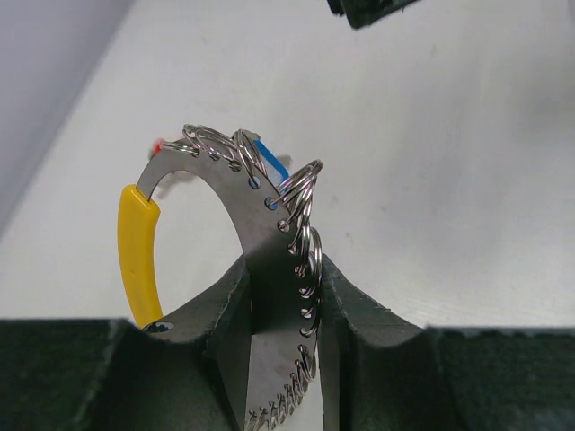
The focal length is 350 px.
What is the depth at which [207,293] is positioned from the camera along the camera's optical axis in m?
0.10

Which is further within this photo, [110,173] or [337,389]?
[110,173]

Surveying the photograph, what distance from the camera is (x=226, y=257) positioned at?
1.194ft

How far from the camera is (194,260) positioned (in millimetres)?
374

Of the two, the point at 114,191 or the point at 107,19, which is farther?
the point at 107,19

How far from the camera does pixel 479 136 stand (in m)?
0.33

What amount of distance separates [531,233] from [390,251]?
11.3 cm

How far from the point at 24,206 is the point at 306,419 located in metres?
0.48

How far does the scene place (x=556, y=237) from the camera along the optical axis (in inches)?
11.00

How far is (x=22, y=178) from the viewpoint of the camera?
0.52 metres

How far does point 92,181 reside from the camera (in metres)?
0.47

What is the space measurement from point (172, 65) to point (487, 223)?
1.506 ft

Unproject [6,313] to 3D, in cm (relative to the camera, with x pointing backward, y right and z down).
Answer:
(-42.8, -34.5, 11.6)

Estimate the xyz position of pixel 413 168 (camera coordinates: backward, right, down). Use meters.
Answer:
(-0.338, 0.121, -0.049)

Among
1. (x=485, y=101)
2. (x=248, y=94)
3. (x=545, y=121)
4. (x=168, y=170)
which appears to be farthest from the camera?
(x=248, y=94)

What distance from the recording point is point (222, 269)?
0.36 meters

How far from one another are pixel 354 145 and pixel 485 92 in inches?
5.39
